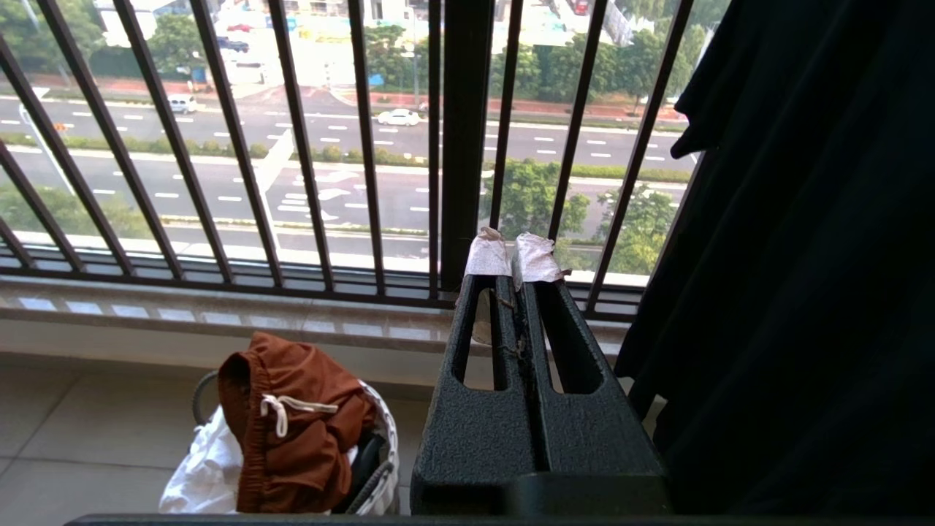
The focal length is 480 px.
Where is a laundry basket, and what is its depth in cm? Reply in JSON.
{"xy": [378, 499], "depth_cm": 80.9}
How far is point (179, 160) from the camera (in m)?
0.948
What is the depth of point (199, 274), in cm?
118.6
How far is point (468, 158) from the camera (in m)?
0.944
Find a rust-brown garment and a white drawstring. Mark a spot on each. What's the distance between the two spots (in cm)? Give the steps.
Rust-brown garment: pixel (296, 468), depth ≈ 76.9 cm
White drawstring: pixel (303, 406), depth ≈ 80.9 cm
Offset in the image plane ≈ 8.9 cm
Depth offset = 80.9 - 76.9 = 4.0 cm
Distance = sqrt(offset in the image plane^2 + depth offset^2) = sqrt(8.9^2 + 4.0^2) = 9.8 cm
